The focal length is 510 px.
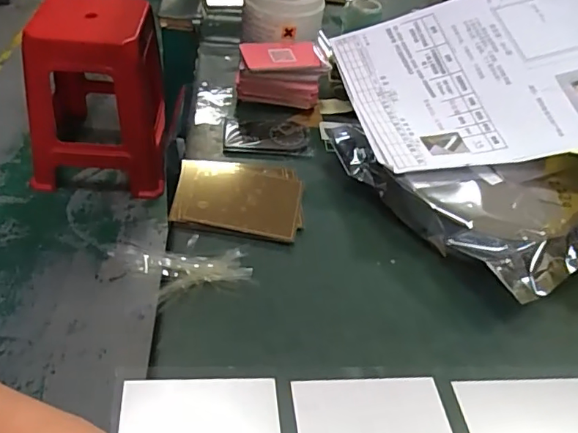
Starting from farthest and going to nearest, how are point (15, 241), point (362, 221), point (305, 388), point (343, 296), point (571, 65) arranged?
point (15, 241), point (571, 65), point (362, 221), point (343, 296), point (305, 388)

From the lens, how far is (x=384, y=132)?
479 mm

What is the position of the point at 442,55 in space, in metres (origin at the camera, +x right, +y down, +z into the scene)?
(0.156, -0.165, 0.535)

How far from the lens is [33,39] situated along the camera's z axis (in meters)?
1.204

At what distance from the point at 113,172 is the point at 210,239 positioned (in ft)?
3.738

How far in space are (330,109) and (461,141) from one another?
163mm

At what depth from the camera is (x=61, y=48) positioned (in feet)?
3.924

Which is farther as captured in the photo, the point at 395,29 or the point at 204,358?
the point at 395,29

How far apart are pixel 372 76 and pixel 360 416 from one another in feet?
1.085

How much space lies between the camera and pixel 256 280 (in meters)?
0.403

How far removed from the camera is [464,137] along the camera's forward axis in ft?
1.584

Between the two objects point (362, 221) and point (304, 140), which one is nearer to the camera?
point (362, 221)

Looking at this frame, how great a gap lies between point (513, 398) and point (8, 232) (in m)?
1.316

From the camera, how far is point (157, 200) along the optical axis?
1.435 m

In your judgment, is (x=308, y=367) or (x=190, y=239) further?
(x=190, y=239)

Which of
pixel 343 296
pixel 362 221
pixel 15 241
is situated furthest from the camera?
pixel 15 241

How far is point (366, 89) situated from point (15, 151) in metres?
1.422

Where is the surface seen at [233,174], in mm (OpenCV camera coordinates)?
(-53, -40, 481)

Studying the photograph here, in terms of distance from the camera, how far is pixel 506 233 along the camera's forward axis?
42.5 centimetres

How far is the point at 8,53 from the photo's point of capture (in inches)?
77.66

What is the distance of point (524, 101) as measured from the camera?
49.8 centimetres

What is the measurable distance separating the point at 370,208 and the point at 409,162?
0.173 ft

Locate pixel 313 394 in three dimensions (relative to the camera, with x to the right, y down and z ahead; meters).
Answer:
(0.015, 0.120, 0.351)
